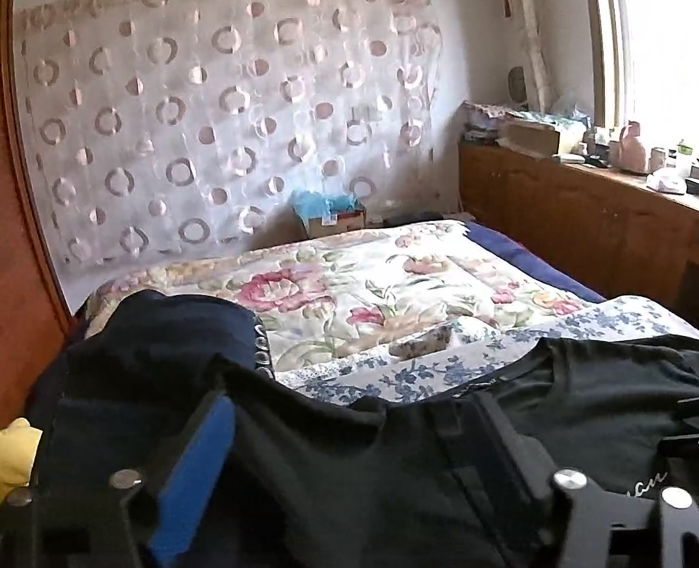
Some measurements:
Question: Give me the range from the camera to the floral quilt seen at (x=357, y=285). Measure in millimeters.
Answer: 1131 mm.

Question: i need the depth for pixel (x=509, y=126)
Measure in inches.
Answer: 69.3 in.

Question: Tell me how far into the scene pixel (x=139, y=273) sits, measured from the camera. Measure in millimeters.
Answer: 1284 mm.

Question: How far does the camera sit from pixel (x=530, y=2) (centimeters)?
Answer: 155.4 cm.

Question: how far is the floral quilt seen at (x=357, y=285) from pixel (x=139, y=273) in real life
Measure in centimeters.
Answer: 78.2 cm.

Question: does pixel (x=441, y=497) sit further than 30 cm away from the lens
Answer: No.

